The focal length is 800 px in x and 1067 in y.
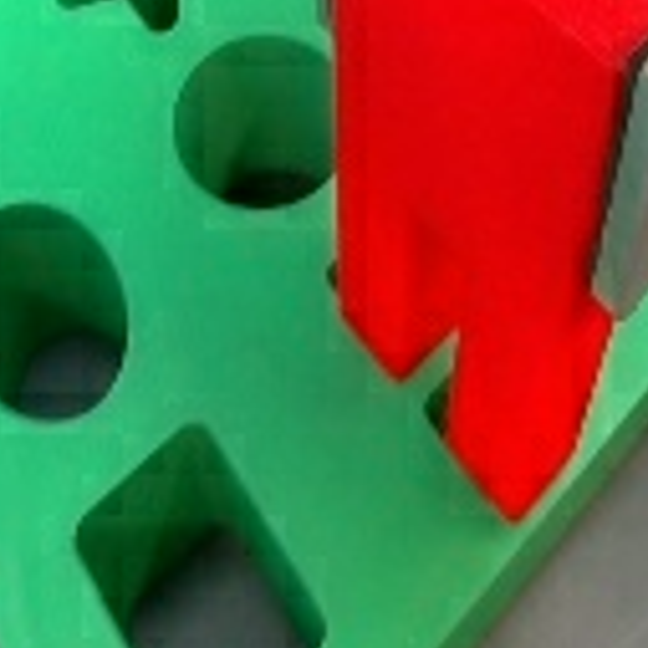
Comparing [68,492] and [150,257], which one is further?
[150,257]

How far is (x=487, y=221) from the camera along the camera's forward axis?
13.7 cm

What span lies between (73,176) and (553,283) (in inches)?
5.90

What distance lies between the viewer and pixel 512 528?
186mm

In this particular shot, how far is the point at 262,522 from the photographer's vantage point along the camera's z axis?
194 mm

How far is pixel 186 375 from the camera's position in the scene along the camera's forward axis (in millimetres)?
205

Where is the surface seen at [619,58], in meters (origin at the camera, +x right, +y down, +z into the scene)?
(0.038, -0.026, 0.099)

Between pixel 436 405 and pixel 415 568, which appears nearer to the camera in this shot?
pixel 415 568

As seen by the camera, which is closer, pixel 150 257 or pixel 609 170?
pixel 609 170

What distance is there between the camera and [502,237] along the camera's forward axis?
13.5 centimetres

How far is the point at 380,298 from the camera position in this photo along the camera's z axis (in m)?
0.188

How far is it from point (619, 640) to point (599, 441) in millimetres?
56

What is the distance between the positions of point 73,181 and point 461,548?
13.0 cm

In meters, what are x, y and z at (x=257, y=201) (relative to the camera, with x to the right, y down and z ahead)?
(-0.023, -0.033, 0.288)

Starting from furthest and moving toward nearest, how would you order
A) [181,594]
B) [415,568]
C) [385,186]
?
[181,594] → [415,568] → [385,186]

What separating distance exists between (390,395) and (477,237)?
66 mm

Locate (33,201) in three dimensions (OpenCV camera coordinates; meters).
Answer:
(-0.078, -0.025, 0.228)

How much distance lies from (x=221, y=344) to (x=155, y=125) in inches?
2.38

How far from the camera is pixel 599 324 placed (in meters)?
0.141

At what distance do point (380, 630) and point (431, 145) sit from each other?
0.084 metres

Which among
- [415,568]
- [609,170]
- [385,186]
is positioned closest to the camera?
[609,170]

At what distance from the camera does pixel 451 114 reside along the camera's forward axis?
132mm

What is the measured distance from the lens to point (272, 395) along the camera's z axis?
202 millimetres
